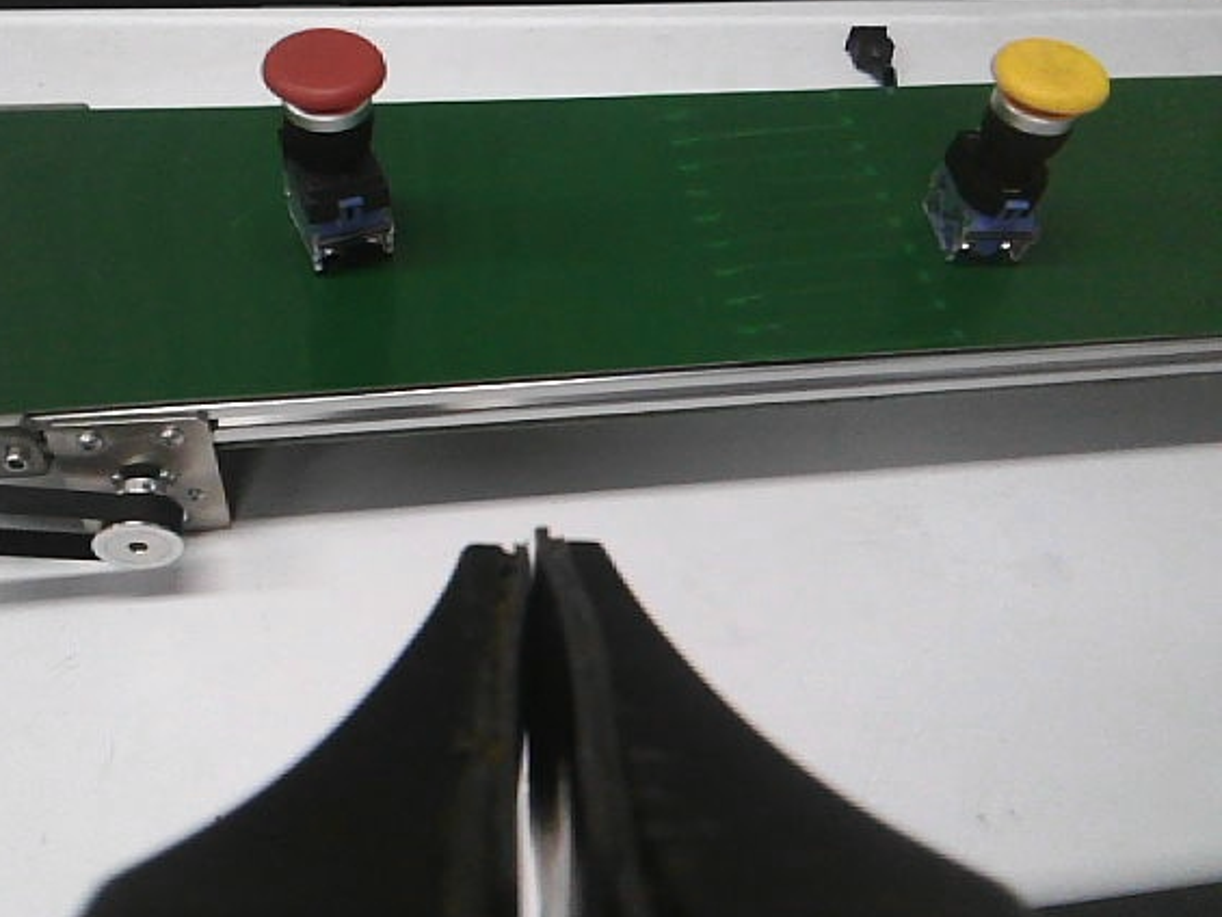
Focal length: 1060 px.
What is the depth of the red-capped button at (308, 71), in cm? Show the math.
Physical span ≈ 3.7 cm
Edge pixels: (262, 71), (386, 71)
Apparent span = 386 - 262 = 124 px
Depth = focal length × physical span / apparent span = 1060 × 3.7 / 124 = 31.6 cm
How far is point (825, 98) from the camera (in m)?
0.454
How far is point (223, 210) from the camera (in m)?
0.393
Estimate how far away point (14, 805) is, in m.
0.325
